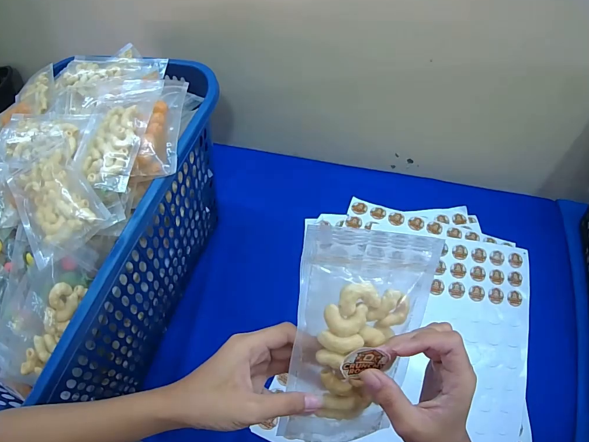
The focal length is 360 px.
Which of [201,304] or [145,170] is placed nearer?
[145,170]

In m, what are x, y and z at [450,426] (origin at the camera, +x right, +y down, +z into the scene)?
(0.101, 0.143, 0.197)

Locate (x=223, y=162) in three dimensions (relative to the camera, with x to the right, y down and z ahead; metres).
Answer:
(-0.157, -0.127, 0.773)

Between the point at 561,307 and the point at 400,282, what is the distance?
0.515 m

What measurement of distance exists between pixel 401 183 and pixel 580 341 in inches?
19.62

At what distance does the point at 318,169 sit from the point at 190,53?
360mm

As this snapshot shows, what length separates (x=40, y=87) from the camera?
45.0 centimetres

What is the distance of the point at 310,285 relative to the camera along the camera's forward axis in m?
0.229

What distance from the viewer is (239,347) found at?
0.234m

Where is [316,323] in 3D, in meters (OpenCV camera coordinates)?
(0.014, 0.068, 0.230)

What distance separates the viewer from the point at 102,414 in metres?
0.201

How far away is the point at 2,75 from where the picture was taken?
788mm

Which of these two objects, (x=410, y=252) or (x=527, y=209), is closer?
(x=410, y=252)

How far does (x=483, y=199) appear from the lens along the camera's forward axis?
0.686 meters

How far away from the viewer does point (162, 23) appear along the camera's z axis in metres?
0.591

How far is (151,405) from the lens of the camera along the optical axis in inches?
8.15

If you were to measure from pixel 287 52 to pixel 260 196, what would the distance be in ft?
0.944

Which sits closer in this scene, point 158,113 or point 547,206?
point 158,113

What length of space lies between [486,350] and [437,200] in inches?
12.80

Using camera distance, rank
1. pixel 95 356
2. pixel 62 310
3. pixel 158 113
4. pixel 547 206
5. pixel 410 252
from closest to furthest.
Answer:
1. pixel 410 252
2. pixel 62 310
3. pixel 95 356
4. pixel 158 113
5. pixel 547 206

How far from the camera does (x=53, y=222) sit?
30.2 centimetres

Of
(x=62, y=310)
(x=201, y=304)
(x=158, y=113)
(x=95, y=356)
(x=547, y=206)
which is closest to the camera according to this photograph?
(x=62, y=310)

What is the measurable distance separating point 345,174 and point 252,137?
0.705ft
